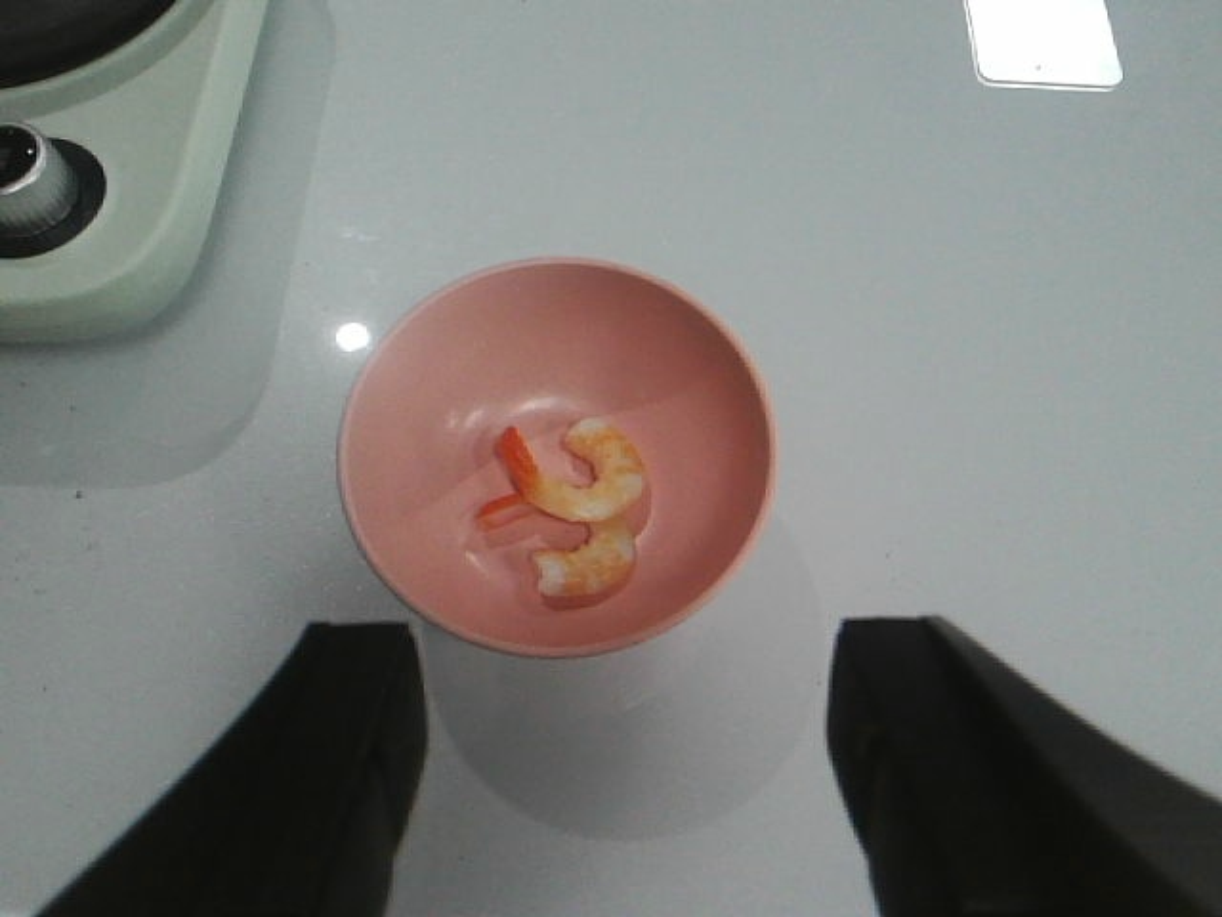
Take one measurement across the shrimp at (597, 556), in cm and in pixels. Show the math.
Real span ≈ 3.7 cm
Edges: (537, 587), (632, 539)
Apparent span = √((632 − 537)² + (587 − 539)²) = 106 px
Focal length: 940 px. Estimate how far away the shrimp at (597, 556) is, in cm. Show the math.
Distance from the camera = focal length × real span ÷ apparent span = 940 × 3.7 ÷ 106 = 32.8 cm
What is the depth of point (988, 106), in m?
0.431
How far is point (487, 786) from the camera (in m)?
0.303
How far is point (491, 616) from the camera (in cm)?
29.3
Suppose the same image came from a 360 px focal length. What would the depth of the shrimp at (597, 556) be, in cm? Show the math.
Distance from the camera = focal length × real span ÷ apparent span = 360 × 3.7 ÷ 106 = 12.6 cm
